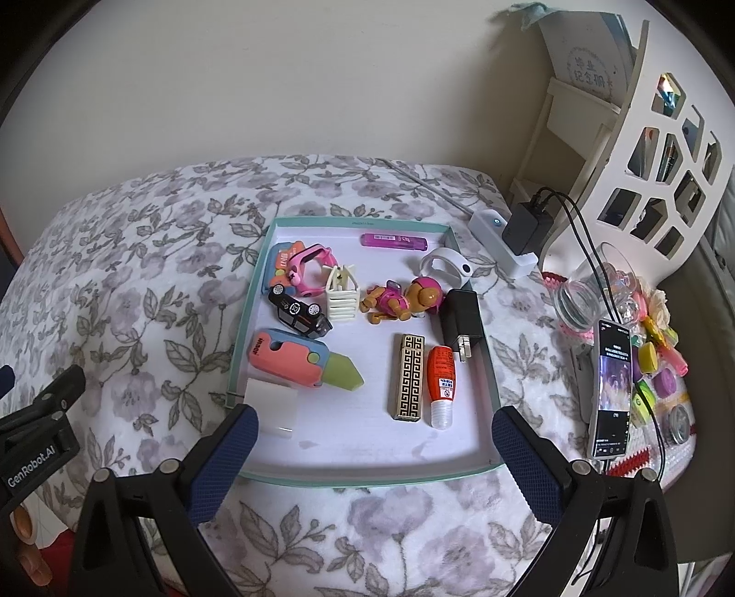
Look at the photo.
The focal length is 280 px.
Of the phone located at column 611, row 391 and the black adapter located at column 516, row 229, the one with the larger depth is the black adapter.
Seen from the camera, the black charger located at column 461, row 321 lies at a depth of 25.3 cm.
The range from the camera to the teal-rimmed white tray located at column 367, row 475 is 20.9 cm.
The white plug located at column 271, row 406 lies at roughly 20.1 cm from the camera.
